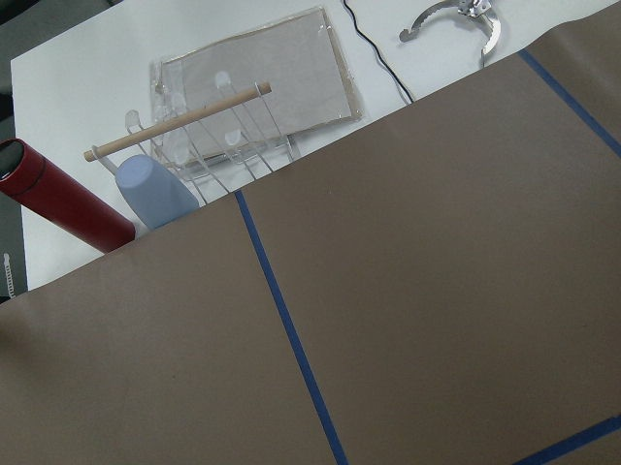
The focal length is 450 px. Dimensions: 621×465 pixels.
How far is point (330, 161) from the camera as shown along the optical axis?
1.870 feet

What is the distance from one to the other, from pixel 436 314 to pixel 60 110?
0.83 meters

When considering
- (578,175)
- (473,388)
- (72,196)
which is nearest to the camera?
(473,388)

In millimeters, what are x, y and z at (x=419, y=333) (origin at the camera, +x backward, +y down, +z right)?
(-456, 100, 110)

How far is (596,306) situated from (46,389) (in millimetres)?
603

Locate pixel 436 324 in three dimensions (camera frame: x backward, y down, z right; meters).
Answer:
(-0.456, 0.090, 0.126)

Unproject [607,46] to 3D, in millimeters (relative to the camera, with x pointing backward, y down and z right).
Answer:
(-542, -228, 359)

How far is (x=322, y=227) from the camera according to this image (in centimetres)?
53.4

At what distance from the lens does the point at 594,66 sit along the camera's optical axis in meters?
0.54

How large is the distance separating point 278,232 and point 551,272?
297mm

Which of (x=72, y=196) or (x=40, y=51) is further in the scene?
(x=40, y=51)

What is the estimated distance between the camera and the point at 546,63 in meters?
0.55

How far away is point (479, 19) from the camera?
2.415ft

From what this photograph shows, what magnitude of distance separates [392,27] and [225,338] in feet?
1.97

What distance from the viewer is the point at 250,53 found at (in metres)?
0.83

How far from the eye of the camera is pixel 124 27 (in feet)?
3.17

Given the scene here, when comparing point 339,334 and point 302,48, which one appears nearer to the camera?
point 339,334

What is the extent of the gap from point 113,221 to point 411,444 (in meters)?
0.51

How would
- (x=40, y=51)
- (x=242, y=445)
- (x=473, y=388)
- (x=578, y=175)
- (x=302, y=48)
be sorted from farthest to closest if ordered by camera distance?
(x=40, y=51) > (x=302, y=48) > (x=578, y=175) > (x=242, y=445) > (x=473, y=388)

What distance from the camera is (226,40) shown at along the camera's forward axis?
0.86 m

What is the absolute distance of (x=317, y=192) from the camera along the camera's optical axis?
0.56 meters

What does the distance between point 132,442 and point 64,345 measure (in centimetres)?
15.7
